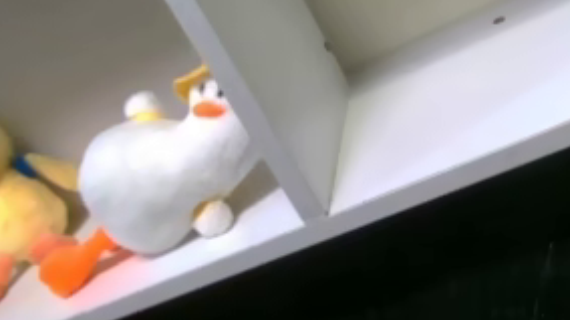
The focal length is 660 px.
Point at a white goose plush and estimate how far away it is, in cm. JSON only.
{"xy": [162, 168], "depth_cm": 35.2}
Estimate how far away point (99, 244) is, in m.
0.411
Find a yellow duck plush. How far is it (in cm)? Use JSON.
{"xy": [11, 206], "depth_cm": 47.4}
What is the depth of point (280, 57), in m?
0.359
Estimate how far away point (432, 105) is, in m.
0.374
